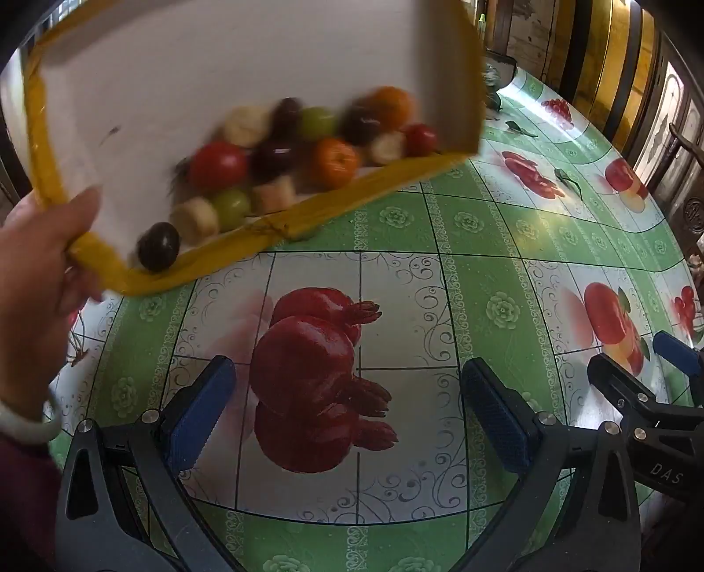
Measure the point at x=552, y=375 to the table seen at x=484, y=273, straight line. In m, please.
The point at x=552, y=375 and the table seen at x=484, y=273 are 0.07 m apart.
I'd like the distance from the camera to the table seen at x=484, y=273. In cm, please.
Measured from the camera, the table seen at x=484, y=273 is 15 cm away.
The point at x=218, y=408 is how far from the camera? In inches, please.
From the viewpoint of this photo, the point at x=218, y=408 is 3 in away.
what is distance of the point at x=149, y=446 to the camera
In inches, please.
Relative to the camera, the point at x=149, y=446 sits at a depth of 2 in.
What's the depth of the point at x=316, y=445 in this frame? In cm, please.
The point at x=316, y=445 sits 10 cm from the camera.
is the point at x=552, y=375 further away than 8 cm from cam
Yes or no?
yes
